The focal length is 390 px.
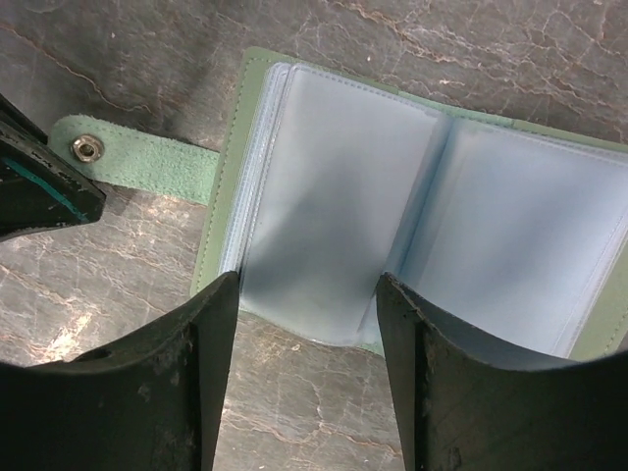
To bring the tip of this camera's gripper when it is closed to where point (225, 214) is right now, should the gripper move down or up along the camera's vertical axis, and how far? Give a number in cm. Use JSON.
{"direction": "up", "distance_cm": 2.7}

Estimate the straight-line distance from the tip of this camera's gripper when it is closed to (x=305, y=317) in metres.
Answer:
0.014

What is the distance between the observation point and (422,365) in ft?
0.303

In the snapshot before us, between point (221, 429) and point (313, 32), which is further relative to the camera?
point (221, 429)

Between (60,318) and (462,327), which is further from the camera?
(60,318)

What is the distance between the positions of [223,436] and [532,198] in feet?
0.548

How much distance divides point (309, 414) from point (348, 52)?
0.155 meters

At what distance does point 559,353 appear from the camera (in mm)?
142

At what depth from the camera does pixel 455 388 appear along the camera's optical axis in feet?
0.237

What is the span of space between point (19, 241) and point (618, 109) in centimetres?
24.7

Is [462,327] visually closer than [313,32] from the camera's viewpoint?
Yes

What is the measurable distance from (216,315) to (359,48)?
0.352ft

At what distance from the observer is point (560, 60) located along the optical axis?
14.0cm

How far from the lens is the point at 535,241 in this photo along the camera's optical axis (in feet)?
0.427

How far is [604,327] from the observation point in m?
0.138

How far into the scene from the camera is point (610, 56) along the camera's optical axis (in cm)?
13.9

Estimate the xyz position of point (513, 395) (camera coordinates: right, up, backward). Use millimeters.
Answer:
(27, -22, -52)

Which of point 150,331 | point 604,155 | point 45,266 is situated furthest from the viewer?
point 45,266

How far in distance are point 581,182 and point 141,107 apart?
0.159 meters

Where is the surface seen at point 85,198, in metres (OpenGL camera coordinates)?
(-0.081, 0.014, -0.137)

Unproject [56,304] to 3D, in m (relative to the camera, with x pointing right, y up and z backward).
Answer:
(-0.114, -0.030, -0.169)

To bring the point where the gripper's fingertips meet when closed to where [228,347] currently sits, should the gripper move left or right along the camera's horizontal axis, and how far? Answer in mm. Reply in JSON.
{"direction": "left", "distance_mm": 26}

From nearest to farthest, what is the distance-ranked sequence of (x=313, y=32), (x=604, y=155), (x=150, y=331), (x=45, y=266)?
(x=150, y=331)
(x=604, y=155)
(x=313, y=32)
(x=45, y=266)

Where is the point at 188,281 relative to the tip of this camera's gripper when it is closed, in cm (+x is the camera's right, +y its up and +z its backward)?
(-5.1, -0.1, -1.5)

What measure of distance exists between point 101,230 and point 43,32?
0.253 feet

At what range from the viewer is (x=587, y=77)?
14.1 cm

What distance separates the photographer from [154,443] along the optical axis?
7.0 cm
